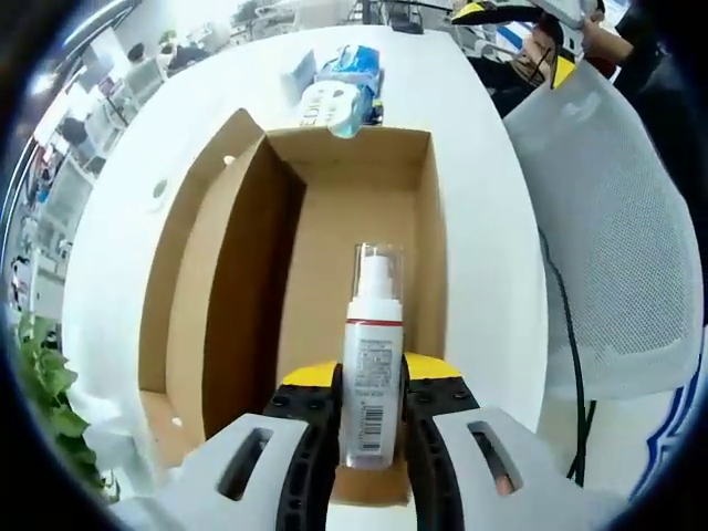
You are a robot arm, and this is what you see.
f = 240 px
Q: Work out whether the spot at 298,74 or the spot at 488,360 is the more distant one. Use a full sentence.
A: Of the spot at 298,74 and the spot at 488,360, the one with the larger depth is the spot at 298,74.
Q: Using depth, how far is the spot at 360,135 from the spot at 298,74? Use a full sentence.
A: The distance separating the spot at 360,135 and the spot at 298,74 is roughly 24.1 cm.
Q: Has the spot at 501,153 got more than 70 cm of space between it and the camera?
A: No.
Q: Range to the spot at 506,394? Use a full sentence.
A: Relative to the camera, the spot at 506,394 sits at a depth of 18.6 cm.
